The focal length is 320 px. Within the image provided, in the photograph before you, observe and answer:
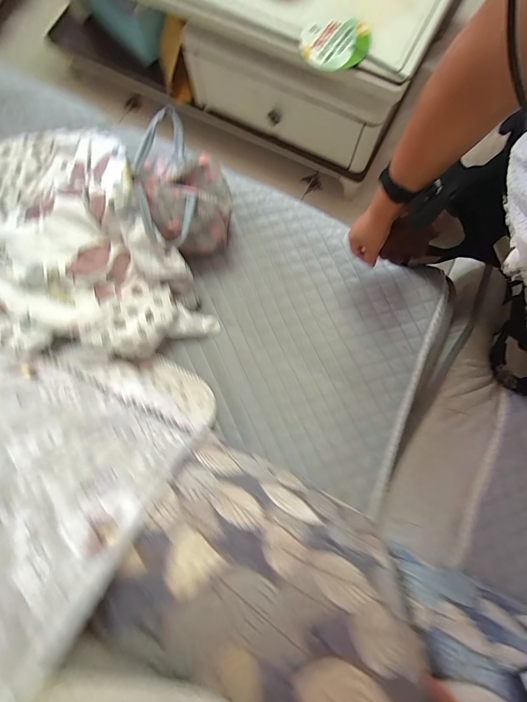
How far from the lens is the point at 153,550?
1.119 ft

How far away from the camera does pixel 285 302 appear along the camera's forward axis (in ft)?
2.281

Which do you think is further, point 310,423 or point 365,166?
point 365,166

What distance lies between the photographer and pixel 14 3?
1150mm

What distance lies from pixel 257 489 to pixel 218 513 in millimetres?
86

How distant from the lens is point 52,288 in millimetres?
587

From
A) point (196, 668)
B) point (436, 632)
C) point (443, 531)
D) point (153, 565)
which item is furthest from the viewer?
point (443, 531)

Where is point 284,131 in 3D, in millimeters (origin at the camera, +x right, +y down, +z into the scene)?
(70, -719, 1044)

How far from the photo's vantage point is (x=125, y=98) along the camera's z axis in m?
1.255

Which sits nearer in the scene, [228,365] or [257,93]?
[228,365]

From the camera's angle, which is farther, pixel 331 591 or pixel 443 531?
pixel 443 531

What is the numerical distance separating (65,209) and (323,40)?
0.728 m

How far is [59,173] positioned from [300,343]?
0.678 m

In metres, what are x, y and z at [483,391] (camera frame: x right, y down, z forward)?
(0.465, 0.086, 0.675)

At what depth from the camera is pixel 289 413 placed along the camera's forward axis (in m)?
0.647

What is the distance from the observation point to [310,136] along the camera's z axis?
1063 millimetres

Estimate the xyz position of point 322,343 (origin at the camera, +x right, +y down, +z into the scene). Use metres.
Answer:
(0.125, -0.017, 0.682)

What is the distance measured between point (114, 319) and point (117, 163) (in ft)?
0.927

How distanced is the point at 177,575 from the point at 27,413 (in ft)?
0.917

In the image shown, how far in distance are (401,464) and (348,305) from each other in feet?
1.145

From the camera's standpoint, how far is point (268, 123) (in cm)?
102.0

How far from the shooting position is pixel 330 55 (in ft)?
2.507

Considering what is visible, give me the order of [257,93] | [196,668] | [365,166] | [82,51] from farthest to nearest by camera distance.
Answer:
[82,51]
[365,166]
[257,93]
[196,668]
